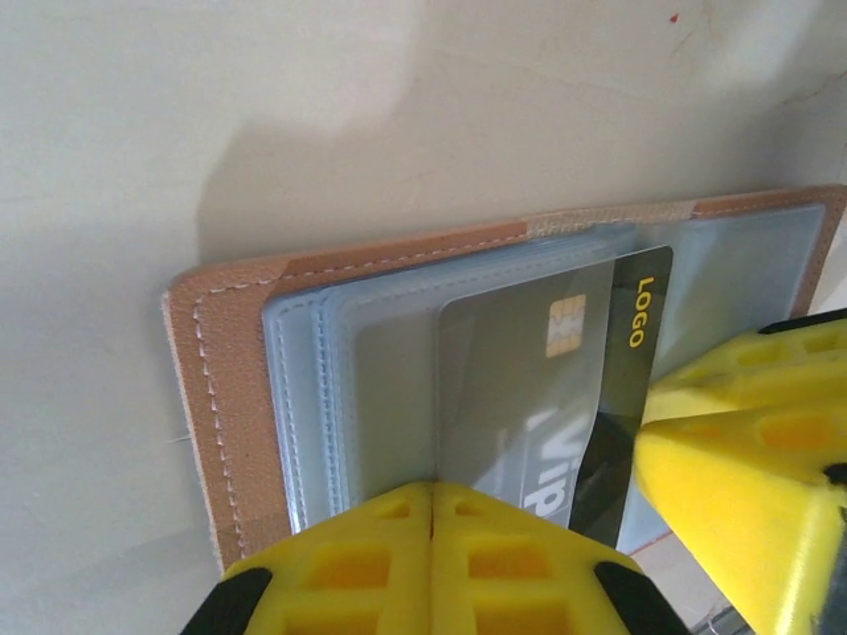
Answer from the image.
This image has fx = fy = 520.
Q: Based on the wrist camera image, which vertical direction must the end effector shift to point directly at the wallet near (748, 250)?
Pointing the TCP at the wallet near (748, 250) means moving it in the image up.
What's the sideways correction so the jaws line up with the wallet near (748, 250), in cm? Roughly is fine.
The off-center distance of the wallet near (748, 250) from the gripper centerline is 8 cm right.
Determine the axial distance between the fingertips and the wallet near (748, 250). Give it in cm. Roughly is fine.
To be level with the wallet near (748, 250), the gripper must still advance 5 cm.
